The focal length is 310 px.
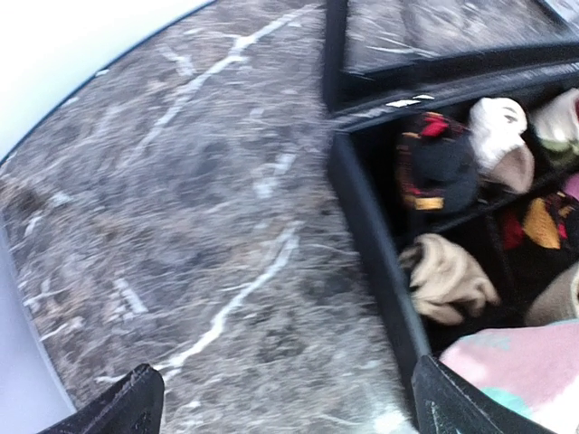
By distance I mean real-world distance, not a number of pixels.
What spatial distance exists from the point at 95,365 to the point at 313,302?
0.211m

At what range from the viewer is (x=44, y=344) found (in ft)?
0.777

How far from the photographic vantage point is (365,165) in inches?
8.34

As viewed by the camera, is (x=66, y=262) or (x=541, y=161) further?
(x=66, y=262)

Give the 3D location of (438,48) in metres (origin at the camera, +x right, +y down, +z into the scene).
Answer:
(0.174, -0.189, 0.279)

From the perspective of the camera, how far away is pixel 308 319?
0.759 feet

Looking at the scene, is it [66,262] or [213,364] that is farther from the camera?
[66,262]

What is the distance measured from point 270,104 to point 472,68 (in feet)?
0.576

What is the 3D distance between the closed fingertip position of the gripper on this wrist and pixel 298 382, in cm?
14.9

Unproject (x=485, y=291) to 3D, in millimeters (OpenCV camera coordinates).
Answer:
(143, 51, 182)

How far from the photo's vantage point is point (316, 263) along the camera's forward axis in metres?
0.240

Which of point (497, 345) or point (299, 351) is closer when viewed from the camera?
point (497, 345)

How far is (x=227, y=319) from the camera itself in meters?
0.235

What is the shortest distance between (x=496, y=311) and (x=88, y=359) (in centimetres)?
34.5

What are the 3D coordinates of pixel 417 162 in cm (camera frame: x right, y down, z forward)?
(7.5, -3.1, 15.9)

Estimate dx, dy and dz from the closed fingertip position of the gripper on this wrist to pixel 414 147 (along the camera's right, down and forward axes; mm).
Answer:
(71, -93, 66)

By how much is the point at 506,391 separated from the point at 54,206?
39.4 cm

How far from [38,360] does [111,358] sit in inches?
4.24

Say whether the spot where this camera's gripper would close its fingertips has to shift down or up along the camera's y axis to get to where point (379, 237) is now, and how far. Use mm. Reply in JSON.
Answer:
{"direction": "up", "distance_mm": 44}

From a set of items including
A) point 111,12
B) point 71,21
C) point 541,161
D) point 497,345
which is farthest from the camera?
point 111,12

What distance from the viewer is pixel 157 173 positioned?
0.867ft

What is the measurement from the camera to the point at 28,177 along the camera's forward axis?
277 mm

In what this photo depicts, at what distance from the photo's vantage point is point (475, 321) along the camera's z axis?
0.182 metres

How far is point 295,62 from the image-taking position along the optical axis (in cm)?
28.1

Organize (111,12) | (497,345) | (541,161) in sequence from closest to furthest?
(497,345) → (541,161) → (111,12)

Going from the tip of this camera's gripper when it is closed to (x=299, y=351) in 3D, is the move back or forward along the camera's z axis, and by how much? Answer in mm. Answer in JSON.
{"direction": "forward", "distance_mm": 134}

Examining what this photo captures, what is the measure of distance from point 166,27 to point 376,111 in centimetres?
28.5
